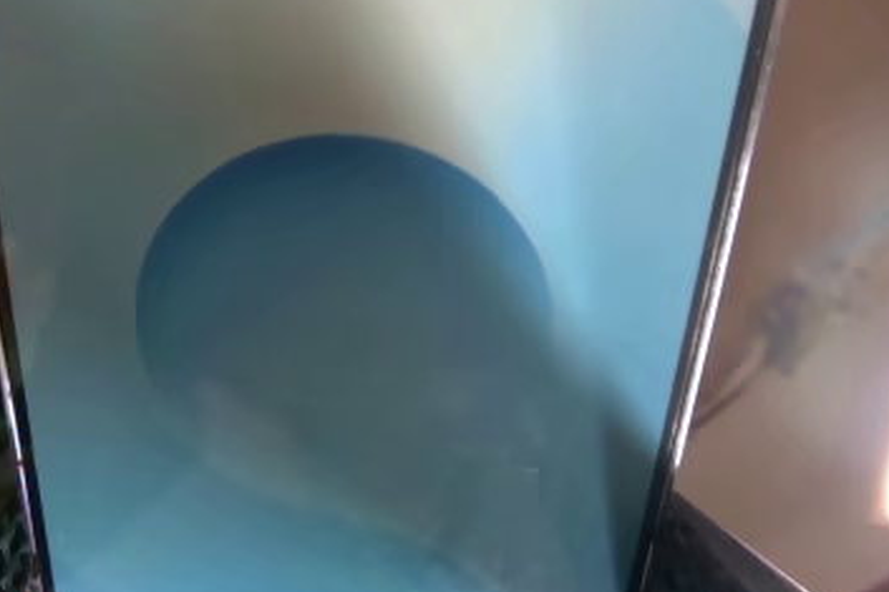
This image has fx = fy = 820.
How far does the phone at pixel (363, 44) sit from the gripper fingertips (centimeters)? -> 6 cm
